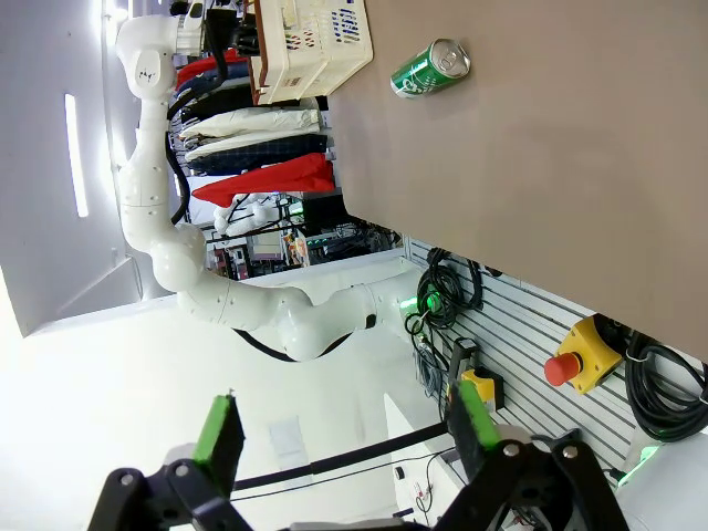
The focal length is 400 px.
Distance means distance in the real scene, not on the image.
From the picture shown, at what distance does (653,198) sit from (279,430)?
2089 mm

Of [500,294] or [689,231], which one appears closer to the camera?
[689,231]

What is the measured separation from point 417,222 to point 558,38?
0.423 meters

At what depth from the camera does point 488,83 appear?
38.9cm

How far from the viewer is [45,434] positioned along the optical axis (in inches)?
68.21

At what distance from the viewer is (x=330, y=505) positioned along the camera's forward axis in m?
1.975

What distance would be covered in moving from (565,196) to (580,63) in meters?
0.123

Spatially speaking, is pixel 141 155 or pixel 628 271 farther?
pixel 141 155

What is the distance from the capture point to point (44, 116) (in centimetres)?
229.8

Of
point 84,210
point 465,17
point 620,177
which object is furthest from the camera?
point 84,210

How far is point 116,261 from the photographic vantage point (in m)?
3.514

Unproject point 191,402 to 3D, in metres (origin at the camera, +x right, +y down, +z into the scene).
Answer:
(-0.844, 0.663, 1.885)

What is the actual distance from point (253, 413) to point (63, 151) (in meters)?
2.708

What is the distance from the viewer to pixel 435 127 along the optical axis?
1.748ft

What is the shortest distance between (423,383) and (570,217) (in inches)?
37.15

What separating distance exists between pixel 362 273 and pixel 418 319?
3.978ft

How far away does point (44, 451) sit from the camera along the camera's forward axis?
1.741 meters

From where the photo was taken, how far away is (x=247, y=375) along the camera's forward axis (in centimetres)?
193.0

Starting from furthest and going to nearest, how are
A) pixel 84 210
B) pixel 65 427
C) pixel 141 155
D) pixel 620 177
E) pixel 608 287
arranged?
1. pixel 84 210
2. pixel 65 427
3. pixel 141 155
4. pixel 608 287
5. pixel 620 177

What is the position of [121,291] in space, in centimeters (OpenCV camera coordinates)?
(-229.6, 16.8, 346.6)

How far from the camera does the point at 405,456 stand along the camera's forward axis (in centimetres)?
113.5

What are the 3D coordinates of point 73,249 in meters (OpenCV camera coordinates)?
(-2.249, -0.200, 2.638)
